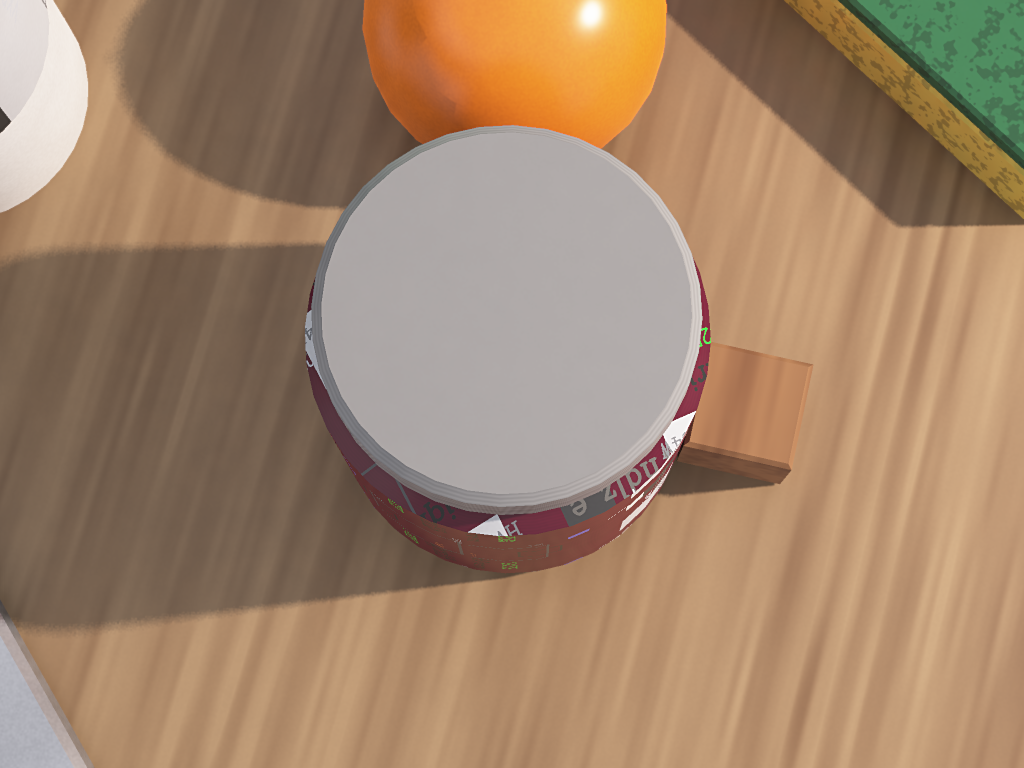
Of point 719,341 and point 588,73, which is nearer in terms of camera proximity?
point 588,73

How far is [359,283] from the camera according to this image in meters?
0.374

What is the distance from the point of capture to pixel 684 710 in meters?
0.453

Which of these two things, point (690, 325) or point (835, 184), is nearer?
point (690, 325)

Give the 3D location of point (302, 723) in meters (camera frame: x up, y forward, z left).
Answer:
(-0.074, 0.454, 0.045)

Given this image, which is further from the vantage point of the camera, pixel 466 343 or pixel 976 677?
pixel 976 677

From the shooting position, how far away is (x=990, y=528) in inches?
18.12

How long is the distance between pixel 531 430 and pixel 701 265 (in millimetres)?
116

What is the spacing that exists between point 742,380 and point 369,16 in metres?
0.110

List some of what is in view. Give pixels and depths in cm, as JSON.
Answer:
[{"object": "block", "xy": [748, 414], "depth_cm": 44.2}]

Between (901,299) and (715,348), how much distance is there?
0.172 ft

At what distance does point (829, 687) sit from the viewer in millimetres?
454

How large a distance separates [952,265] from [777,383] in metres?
0.058

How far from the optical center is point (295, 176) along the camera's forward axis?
1.564ft

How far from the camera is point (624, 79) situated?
43.4cm

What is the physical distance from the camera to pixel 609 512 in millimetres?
392

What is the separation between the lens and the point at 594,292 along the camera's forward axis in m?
0.373

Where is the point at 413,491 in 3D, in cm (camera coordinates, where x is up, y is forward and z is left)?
(-2.0, 38.4, 1.8)
